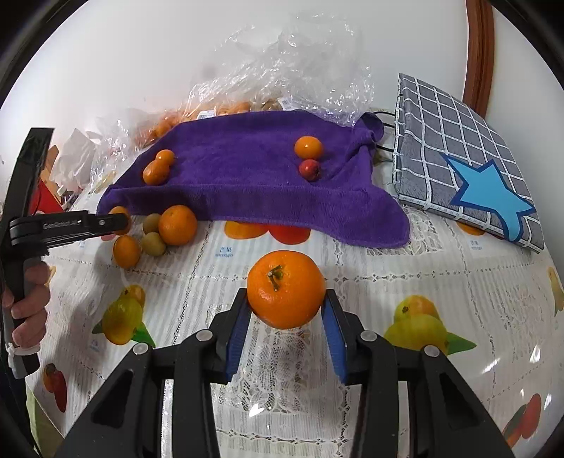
The large orange seen at (284, 282): how wide, in centimetres? Format: JSON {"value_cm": 3.9}
I'd like the distance from the camera to the small red fruit seen at (310, 169). Measure in centimetres. Format: JSON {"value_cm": 21.7}
The purple towel seen at (233, 169) is how far from the camera, in centimetres? Format: JSON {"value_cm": 26.0}
